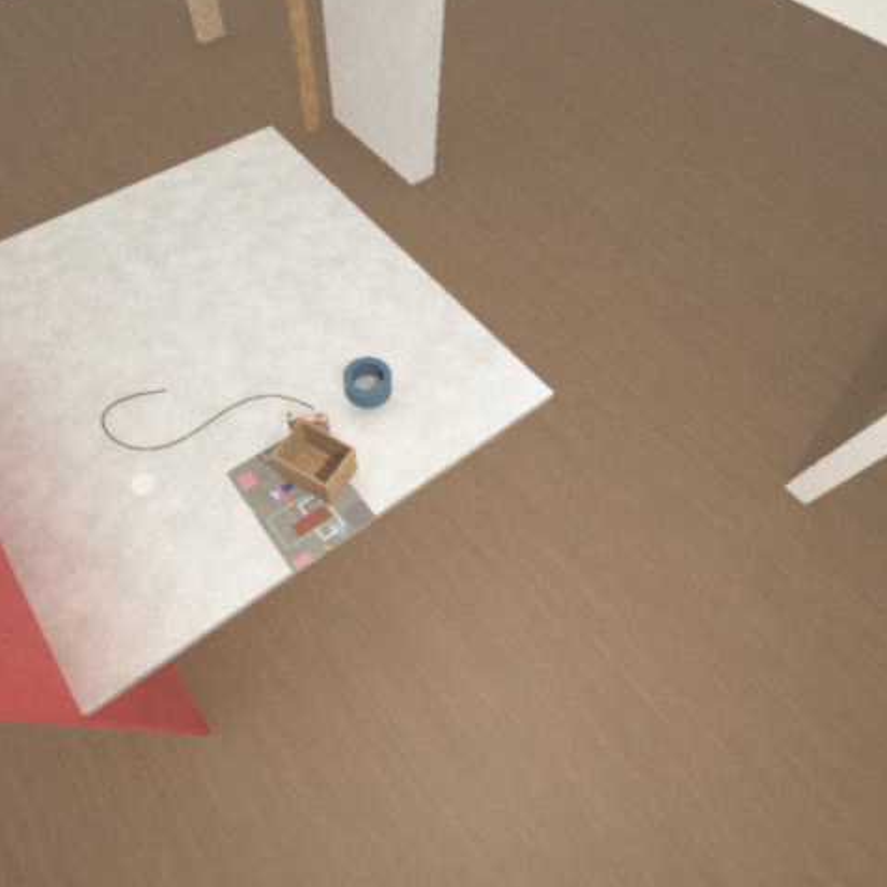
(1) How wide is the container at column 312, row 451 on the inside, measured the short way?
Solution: 9.6 cm.
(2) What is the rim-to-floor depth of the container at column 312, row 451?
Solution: 9.0 cm.
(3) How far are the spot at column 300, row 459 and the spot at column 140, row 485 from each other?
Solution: 34.9 cm.
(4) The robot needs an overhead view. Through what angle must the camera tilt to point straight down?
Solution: 31 degrees.
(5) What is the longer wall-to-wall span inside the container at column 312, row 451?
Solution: 12.9 cm.
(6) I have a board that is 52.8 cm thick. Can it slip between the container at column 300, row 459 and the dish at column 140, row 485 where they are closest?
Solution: No.
